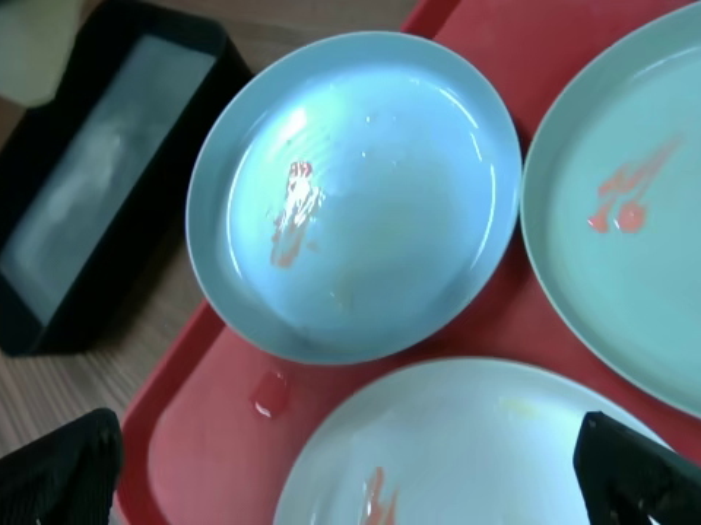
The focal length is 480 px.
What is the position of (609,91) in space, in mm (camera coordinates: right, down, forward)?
(122, -81, 222)

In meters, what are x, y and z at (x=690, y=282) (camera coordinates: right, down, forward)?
(0.139, 0.008, 0.192)

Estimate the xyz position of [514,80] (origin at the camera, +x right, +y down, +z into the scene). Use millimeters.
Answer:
(89, -98, 255)

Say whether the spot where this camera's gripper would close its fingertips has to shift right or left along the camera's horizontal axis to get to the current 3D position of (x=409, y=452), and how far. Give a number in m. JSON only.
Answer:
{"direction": "right", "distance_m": 0.028}

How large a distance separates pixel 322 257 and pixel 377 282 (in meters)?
0.036

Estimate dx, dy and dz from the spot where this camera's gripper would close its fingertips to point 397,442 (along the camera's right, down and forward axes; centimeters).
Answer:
(2.3, 5.0, 12.8)

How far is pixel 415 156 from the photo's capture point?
0.254 meters

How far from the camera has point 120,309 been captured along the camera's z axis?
337 mm

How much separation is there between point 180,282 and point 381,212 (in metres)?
0.153

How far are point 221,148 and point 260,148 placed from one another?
23 millimetres

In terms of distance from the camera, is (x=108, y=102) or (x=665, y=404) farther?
(x=108, y=102)

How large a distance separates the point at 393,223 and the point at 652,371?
13.2cm

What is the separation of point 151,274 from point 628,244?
11.52 inches

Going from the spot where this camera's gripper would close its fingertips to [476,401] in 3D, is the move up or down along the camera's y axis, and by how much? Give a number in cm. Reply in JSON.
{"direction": "down", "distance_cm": 2.8}

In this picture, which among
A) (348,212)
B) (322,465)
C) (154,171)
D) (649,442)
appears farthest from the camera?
(154,171)

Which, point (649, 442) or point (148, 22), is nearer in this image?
point (649, 442)

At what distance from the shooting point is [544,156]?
22.0 cm

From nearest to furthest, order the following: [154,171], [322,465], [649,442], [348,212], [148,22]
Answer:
[649,442] → [322,465] → [348,212] → [154,171] → [148,22]

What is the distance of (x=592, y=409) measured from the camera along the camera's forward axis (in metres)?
0.191

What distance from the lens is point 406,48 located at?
25.3 cm

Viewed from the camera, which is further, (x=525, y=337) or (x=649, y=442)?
(x=525, y=337)

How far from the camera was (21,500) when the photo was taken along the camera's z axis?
67 millimetres

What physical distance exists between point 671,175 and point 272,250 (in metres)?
0.200

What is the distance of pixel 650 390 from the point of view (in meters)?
0.171

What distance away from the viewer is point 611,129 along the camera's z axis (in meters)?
0.222

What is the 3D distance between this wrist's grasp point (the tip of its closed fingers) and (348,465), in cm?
15.0

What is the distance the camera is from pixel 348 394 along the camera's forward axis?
9.54 inches
